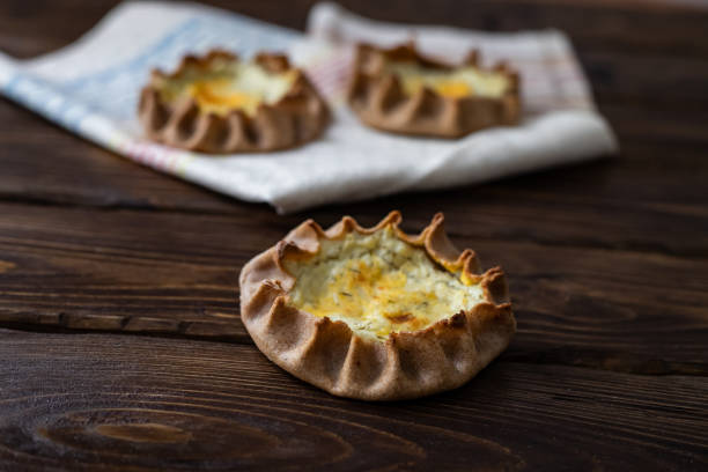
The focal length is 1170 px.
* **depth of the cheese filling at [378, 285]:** 44 cm.
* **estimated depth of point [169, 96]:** 58 cm.
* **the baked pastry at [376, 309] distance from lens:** 42 cm.
